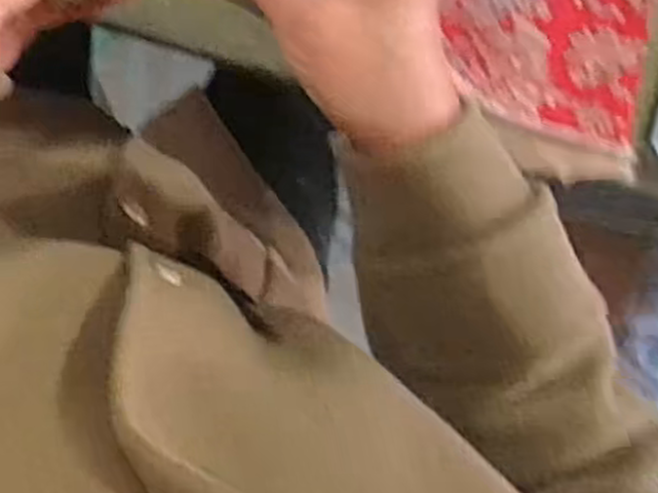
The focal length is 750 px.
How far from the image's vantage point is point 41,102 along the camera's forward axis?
21.35 inches

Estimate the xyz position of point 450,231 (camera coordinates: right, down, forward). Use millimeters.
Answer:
(42, -8, 301)

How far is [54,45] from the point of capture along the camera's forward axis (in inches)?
22.73

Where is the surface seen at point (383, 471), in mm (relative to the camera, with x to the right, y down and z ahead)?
(13, 67, 253)

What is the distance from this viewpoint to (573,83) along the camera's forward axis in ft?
1.482

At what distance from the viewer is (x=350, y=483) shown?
0.810 feet

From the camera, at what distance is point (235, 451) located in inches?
9.38

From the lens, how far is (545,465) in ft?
1.097

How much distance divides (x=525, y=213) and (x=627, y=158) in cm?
18.0

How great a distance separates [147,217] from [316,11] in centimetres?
18.0

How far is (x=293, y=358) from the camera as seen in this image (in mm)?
309

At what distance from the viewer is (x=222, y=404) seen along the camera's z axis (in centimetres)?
24.9

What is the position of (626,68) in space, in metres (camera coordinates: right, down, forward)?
(0.162, -0.104, 0.459)

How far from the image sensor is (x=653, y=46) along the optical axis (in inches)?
18.67
